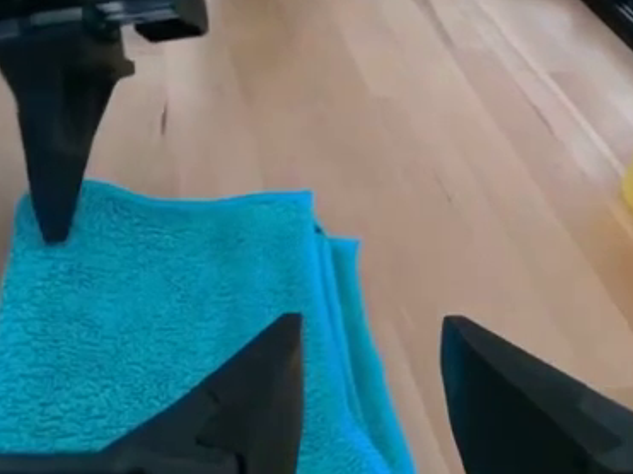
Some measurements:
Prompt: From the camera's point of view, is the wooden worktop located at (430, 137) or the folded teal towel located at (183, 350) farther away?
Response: The wooden worktop

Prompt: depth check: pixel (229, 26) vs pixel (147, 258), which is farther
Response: Pixel (229, 26)

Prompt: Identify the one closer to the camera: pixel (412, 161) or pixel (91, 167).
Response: Pixel (91, 167)

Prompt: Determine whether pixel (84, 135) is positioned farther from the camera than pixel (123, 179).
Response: No

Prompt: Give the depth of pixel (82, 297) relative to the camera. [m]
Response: 0.22 metres

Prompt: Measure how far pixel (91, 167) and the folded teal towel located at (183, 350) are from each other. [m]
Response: 0.13 metres

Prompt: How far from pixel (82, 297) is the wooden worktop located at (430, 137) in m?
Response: 0.26 metres

